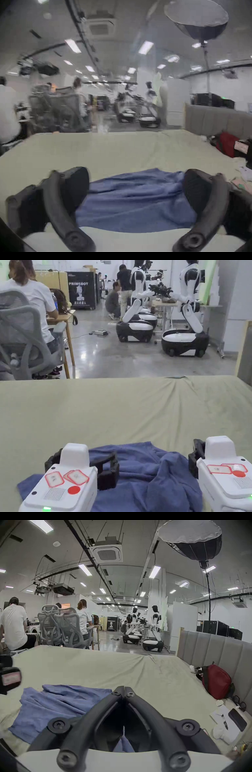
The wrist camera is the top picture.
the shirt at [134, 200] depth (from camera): 28 cm
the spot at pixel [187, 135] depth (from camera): 99 cm
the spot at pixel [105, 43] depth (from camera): 465 cm
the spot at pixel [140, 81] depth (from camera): 572 cm
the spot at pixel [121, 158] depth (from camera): 58 cm
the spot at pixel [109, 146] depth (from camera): 75 cm
